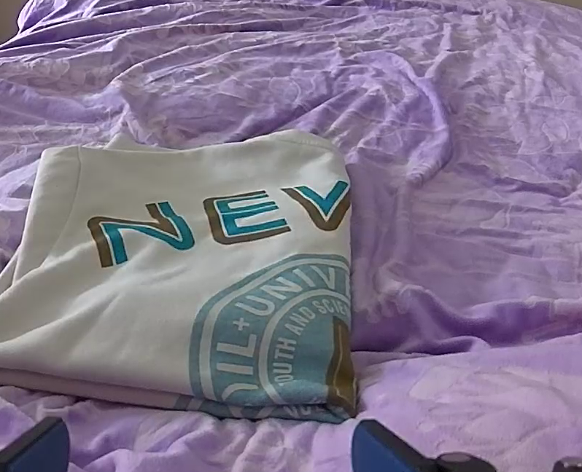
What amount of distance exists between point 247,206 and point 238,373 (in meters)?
0.185

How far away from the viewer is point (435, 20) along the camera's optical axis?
1057mm

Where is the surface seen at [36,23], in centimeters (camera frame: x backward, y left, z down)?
(-102.3, 53.4, -48.1)

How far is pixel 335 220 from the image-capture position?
43.3 centimetres

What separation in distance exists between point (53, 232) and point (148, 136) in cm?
23.2

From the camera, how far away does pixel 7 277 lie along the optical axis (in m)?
0.373

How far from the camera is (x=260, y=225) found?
0.421 meters

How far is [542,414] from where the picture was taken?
0.849 ft

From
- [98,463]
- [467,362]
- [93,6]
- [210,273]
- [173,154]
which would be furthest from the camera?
[93,6]

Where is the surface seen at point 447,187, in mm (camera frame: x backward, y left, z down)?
(-564, -168, -54)

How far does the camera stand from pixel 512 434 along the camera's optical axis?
0.815 ft

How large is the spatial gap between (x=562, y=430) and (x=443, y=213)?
29.5cm

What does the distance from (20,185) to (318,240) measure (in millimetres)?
326

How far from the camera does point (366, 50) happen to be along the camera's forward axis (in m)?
0.885

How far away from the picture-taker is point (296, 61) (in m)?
0.829

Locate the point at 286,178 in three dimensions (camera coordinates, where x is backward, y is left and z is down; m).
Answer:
(-0.496, 0.003, -0.053)

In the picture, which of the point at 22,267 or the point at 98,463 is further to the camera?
the point at 22,267

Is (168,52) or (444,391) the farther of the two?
(168,52)

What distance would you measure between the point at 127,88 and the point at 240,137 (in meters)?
0.187

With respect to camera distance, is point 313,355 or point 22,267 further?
point 22,267

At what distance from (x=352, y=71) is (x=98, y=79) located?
381 millimetres

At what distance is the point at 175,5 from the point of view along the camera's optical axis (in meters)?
1.002

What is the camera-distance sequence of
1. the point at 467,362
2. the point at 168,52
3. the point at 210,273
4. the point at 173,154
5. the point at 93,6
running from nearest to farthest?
the point at 467,362
the point at 210,273
the point at 173,154
the point at 168,52
the point at 93,6
